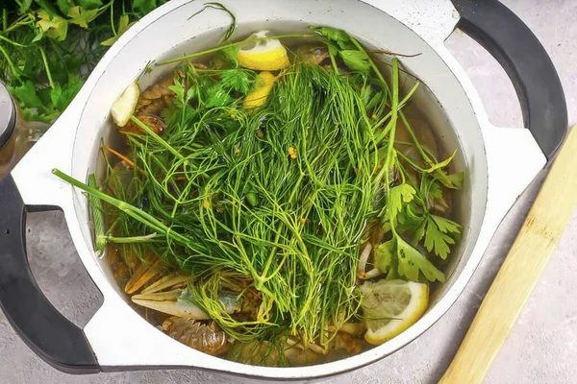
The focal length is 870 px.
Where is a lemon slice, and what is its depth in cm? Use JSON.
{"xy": [391, 307], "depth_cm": 50.9}
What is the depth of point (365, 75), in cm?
54.1
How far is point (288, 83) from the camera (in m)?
0.53
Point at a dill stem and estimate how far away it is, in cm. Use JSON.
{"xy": [392, 136], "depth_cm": 51.3}
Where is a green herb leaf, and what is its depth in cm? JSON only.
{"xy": [415, 263], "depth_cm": 51.4}
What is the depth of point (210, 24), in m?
0.54
